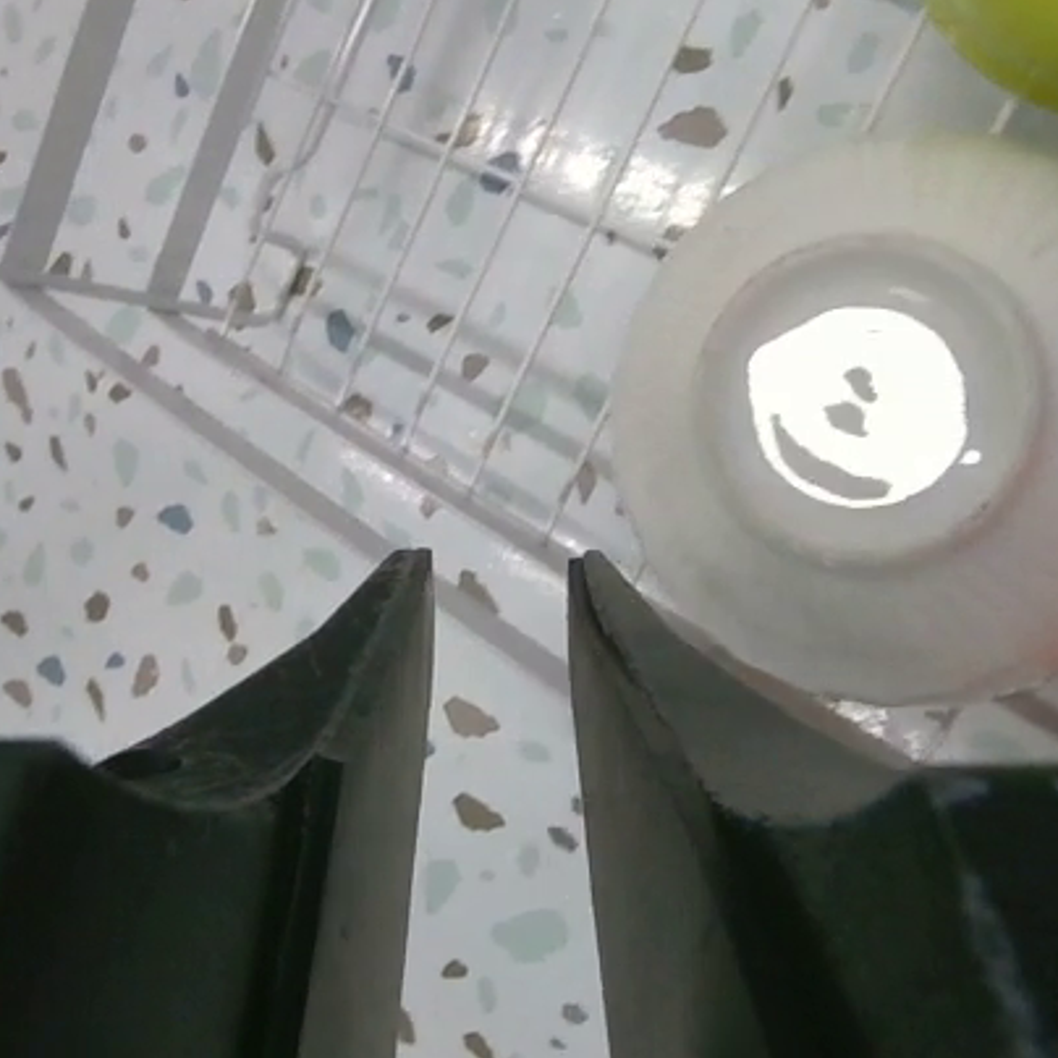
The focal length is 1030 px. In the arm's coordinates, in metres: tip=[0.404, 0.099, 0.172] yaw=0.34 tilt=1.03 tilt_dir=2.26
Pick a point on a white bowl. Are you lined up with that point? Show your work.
White bowl: pixel (923, 383)
Going straight down, the gripper lands at: (656, 559)
Error right in the picture ≈ 0.054 m
Error up in the picture ≈ 0.030 m
Picture right, in the arm's axes = (cos(yaw), sin(yaw)) = (cos(0.34), sin(0.34)) = (0.943, 0.333)
Picture up, in the arm's axes = (-sin(yaw), cos(yaw)) = (-0.333, 0.943)
Move = error right * picture right + error up * picture up = 0.054 * (0.943, 0.333) + 0.030 * (-0.333, 0.943) = (0.041, 0.046) m
Goal = tip + move = (0.404, 0.099) + (0.041, 0.046) = (0.445, 0.145) m
Distance to move = sqrt(0.041^2 + 0.046^2) = 0.062 m
Lined up (within 0.02 m)? 0.062 >= 0.02, so no
